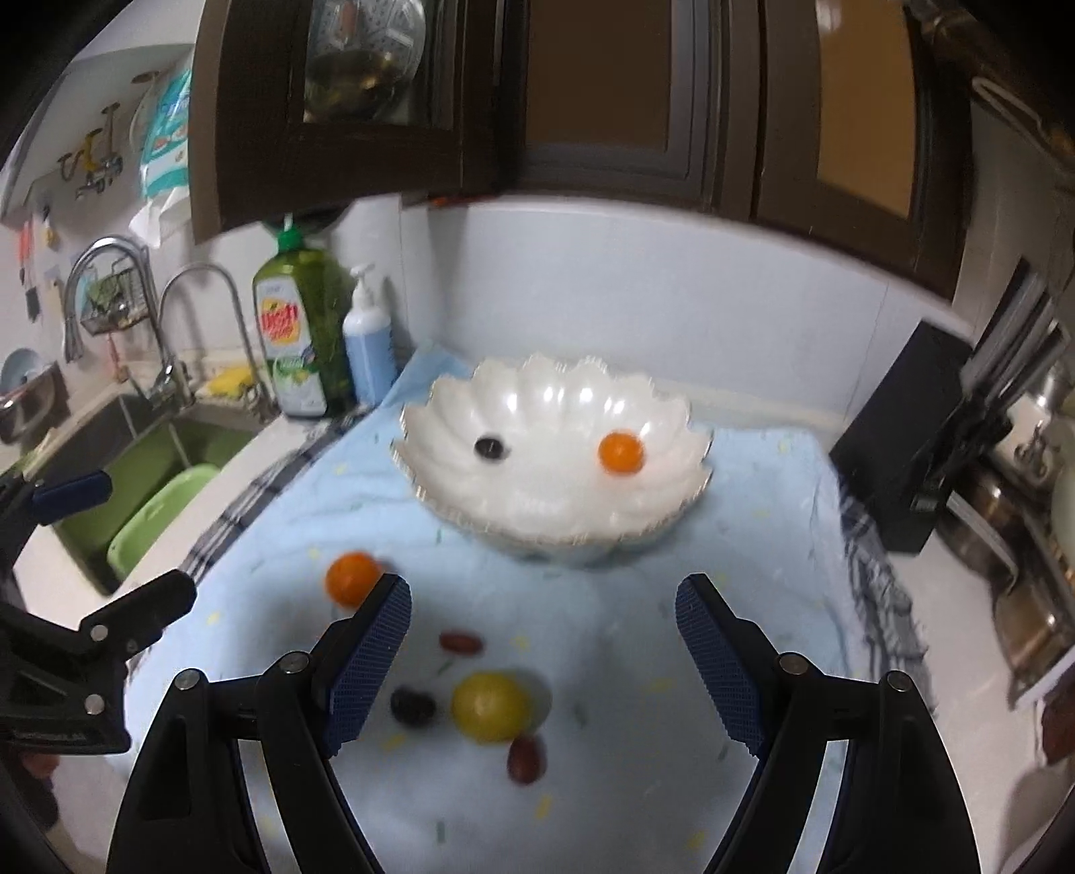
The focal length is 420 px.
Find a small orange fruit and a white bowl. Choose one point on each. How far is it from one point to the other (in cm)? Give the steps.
Small orange fruit: pixel (621, 453), depth ≈ 38.7 cm
White bowl: pixel (546, 499), depth ≈ 37.6 cm
Offset in the image plane ≈ 8.2 cm
Depth offset = 38.7 - 37.6 = 1.1 cm
Distance = sqrt(offset in the image plane^2 + depth offset^2) = sqrt(8.2^2 + 1.1^2) = 8.3 cm
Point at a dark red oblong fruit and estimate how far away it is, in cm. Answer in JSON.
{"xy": [528, 751], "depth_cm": 19.4}
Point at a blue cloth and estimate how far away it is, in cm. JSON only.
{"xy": [643, 784], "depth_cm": 18.2}
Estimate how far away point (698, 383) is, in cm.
46.9
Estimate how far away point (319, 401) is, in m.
0.46
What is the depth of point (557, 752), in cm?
20.1
